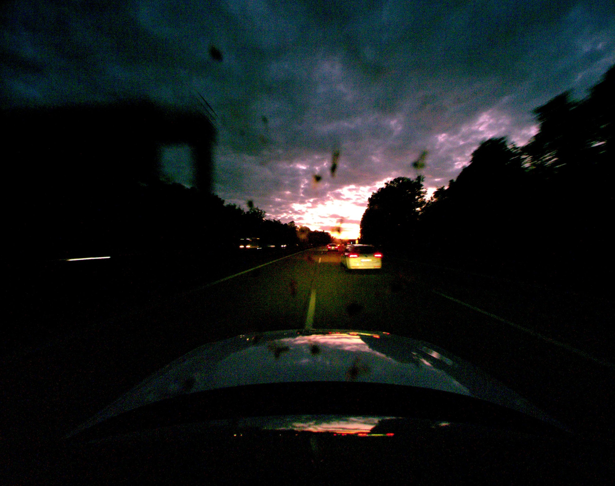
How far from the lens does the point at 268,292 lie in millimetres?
7186

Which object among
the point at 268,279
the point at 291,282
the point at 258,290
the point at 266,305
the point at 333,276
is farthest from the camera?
the point at 333,276

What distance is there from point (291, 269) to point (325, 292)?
270 inches

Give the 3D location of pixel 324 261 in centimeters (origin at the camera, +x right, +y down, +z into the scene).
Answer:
(106, 162, 1927)

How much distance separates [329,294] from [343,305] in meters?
1.20

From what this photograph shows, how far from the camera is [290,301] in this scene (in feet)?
19.7

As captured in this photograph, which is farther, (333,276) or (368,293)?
(333,276)

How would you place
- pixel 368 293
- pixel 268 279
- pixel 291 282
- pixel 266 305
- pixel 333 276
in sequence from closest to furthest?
pixel 266 305
pixel 368 293
pixel 291 282
pixel 268 279
pixel 333 276

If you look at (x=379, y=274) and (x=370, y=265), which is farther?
(x=379, y=274)

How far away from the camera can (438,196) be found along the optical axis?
72.3m

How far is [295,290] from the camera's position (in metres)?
7.43

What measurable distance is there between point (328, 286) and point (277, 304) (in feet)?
8.64

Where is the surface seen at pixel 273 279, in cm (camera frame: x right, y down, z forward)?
(-160, 159, 971)

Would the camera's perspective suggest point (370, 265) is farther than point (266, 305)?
Yes

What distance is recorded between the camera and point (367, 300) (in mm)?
5931

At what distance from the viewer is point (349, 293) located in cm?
685

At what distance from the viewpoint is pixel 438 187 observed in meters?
73.3

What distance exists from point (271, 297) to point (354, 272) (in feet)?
17.0

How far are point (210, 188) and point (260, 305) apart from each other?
9208 millimetres

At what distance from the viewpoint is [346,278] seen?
983 centimetres

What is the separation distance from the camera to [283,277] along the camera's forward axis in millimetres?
10371

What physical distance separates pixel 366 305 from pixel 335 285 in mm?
2740

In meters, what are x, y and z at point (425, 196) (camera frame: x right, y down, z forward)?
(38.73, -15.19, 78.49)
